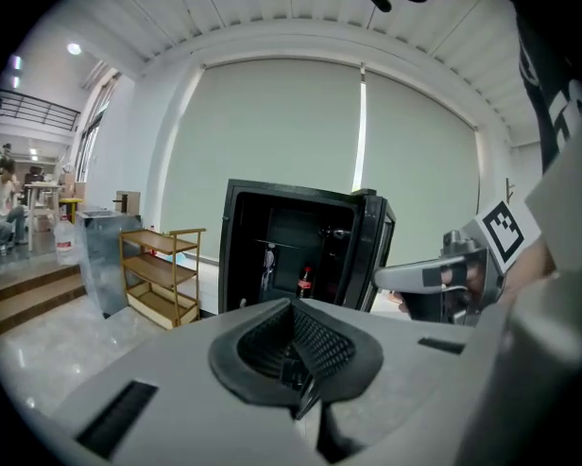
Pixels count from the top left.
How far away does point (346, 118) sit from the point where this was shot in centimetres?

96.6

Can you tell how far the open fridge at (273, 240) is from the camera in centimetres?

69.6

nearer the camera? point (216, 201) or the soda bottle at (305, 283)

soda bottle at (305, 283)

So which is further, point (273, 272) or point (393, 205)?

point (393, 205)

